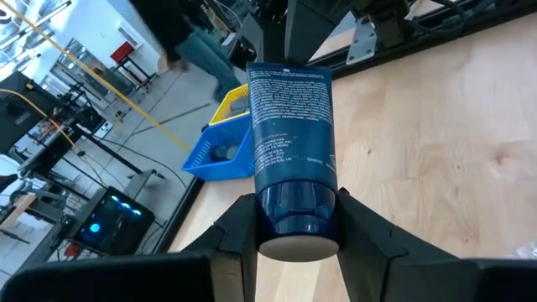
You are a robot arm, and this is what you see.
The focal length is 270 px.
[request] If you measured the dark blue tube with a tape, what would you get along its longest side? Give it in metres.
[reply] Approximately 0.076 m.
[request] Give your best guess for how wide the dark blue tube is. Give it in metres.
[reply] Roughly 0.029 m.
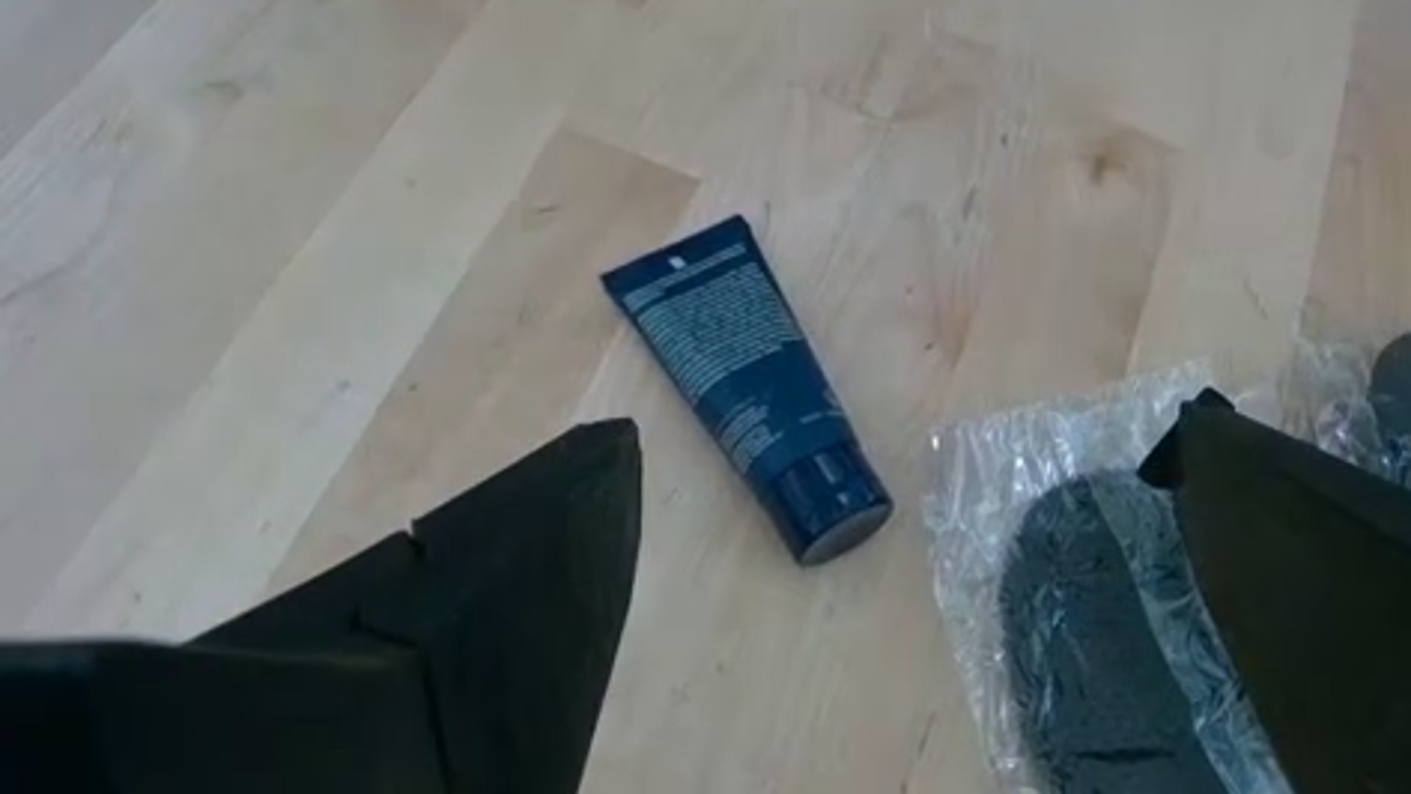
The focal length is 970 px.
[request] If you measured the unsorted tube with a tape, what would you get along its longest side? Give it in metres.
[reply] Approximately 0.098 m.
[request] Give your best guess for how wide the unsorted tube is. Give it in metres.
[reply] Roughly 0.034 m.
